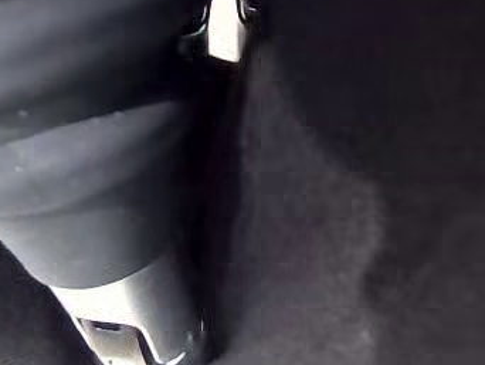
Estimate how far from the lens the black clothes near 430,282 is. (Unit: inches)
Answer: 2.6 inches
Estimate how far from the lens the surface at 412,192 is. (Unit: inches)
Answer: 2.8 inches
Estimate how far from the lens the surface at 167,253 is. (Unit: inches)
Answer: 2.5 inches
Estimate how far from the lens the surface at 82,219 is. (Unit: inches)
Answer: 2.2 inches
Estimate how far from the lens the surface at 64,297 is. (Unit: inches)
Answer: 2.7 inches
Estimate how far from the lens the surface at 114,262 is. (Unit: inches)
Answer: 2.4 inches
